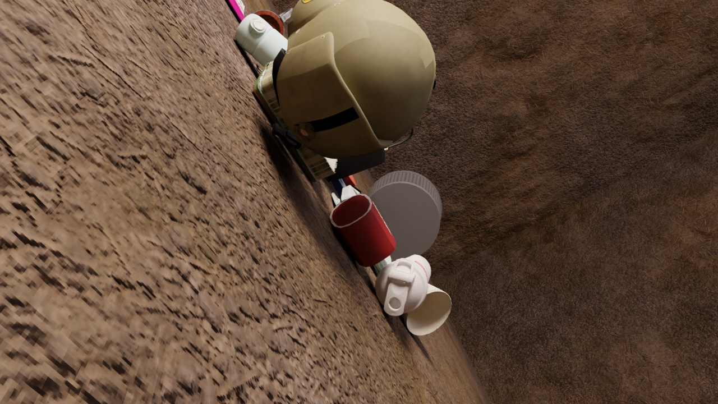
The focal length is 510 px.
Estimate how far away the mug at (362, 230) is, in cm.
91.7
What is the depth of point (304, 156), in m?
0.874
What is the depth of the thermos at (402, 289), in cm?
100.6
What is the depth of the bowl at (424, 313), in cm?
113.2
